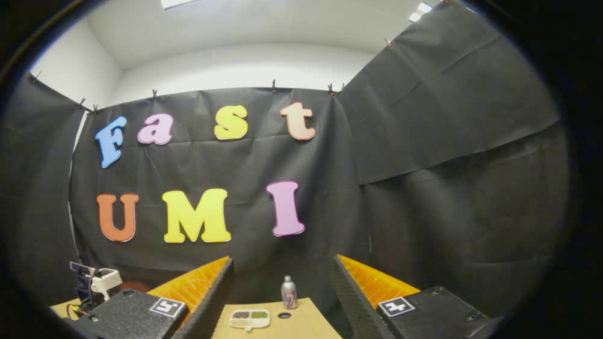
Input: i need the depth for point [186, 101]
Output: Approx. 99.4 centimetres.
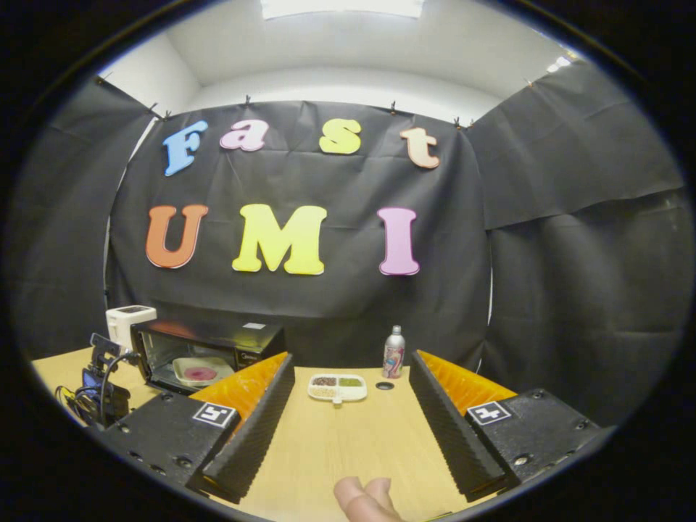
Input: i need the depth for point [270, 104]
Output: Approx. 91.9 centimetres.
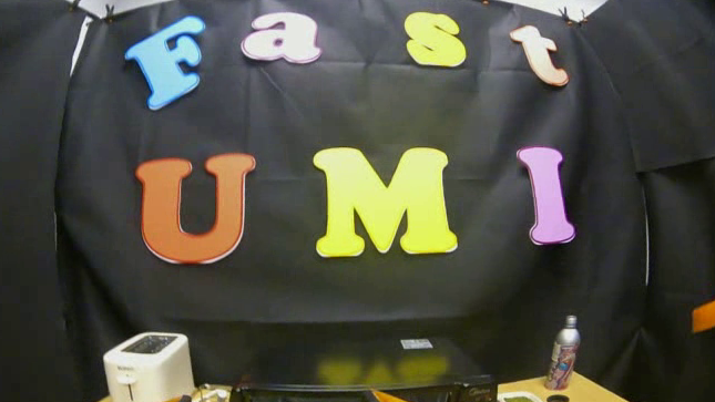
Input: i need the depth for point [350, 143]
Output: Approx. 85.0 centimetres.
